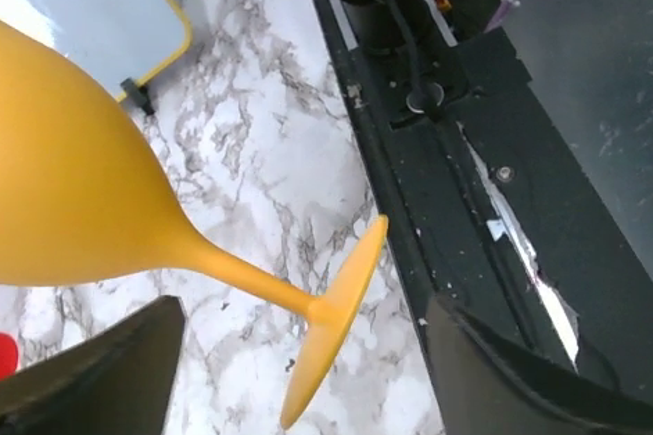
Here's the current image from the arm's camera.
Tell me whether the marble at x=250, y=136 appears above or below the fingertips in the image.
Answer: The marble at x=250, y=136 appears above the fingertips in the image.
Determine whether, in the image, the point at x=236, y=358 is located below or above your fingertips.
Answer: In the image, the point at x=236, y=358 is below the fingertips.
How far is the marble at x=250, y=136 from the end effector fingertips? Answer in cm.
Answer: Something like 38.2 centimeters.
